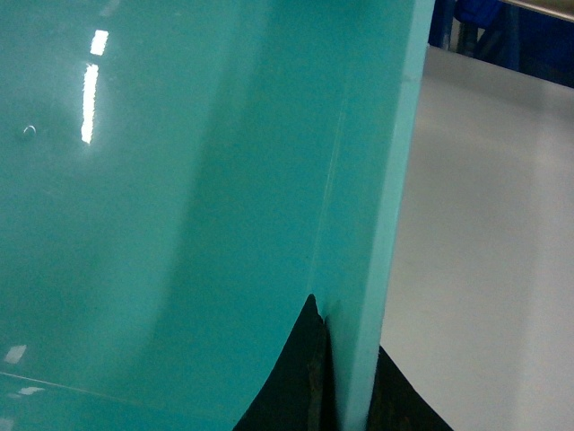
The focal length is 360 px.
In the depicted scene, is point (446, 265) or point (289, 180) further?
point (446, 265)

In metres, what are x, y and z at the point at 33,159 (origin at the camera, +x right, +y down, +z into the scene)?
(-0.122, -0.030, 0.167)

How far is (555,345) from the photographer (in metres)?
0.24

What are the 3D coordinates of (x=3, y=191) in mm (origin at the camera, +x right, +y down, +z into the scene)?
(-132, -14, 163)

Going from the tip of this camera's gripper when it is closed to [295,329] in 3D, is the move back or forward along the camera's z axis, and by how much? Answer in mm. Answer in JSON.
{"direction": "back", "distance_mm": 22}

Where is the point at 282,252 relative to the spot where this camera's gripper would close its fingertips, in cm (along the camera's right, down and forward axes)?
(-1.4, -0.9, 6.4)

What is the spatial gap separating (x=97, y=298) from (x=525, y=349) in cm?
26.4

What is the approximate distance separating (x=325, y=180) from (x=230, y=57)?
75 millimetres

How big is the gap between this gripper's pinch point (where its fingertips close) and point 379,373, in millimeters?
35

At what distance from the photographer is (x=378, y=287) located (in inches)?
2.71

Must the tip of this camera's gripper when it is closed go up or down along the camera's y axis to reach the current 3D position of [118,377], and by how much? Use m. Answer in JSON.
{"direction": "down", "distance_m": 0.046}

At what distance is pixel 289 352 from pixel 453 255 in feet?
0.70

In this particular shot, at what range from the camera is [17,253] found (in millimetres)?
163

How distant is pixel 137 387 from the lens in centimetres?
16.0

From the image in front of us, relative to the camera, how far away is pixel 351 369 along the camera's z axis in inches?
2.55

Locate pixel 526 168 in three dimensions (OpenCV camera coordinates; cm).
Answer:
(18.1, -4.3, 27.8)

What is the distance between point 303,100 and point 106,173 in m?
0.10

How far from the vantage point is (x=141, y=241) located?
0.541 feet

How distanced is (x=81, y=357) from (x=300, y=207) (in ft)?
0.39

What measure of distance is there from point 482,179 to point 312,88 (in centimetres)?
17.0

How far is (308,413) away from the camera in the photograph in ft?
0.20

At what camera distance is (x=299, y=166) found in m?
0.17

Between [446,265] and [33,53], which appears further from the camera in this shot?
[446,265]

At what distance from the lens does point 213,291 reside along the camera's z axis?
0.536 ft

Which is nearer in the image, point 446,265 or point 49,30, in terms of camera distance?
point 49,30
